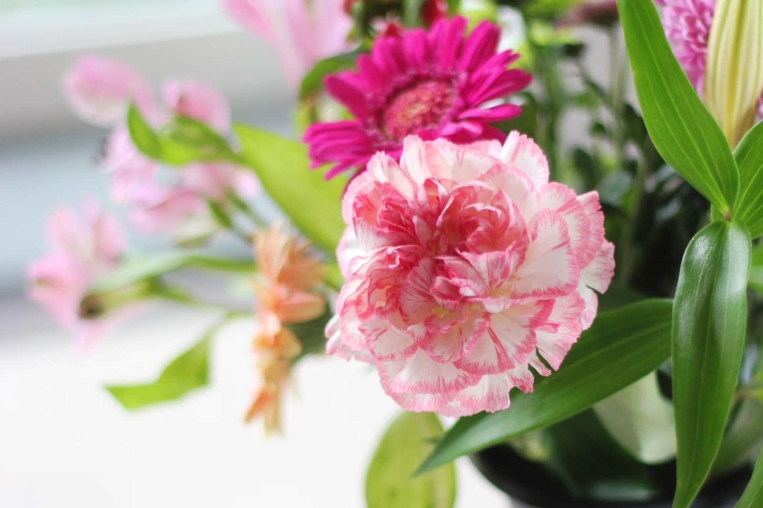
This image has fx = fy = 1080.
Question: how big is the magenta gerbera daisy lengthwise
(Unit: millimeters)
Answer: about 71 millimetres

Question: The light green leaf at <706, 347> — how wide is it in reality (millimeters)?
Answer: about 18 millimetres

Question: How wide is the pink and white carnation at <466, 271> where the fingers would close on it (millimeters)?
Answer: about 68 millimetres

Question: how far is it the magenta gerbera daisy at <419, 93> to the light green leaf at <706, 347>
(Unit: millimeters)
Answer: about 125 millimetres

Question: Which of the pink petal at <547, 261> and the long green leaf at <574, 380> is at the front, depth-wise?
Answer: the pink petal

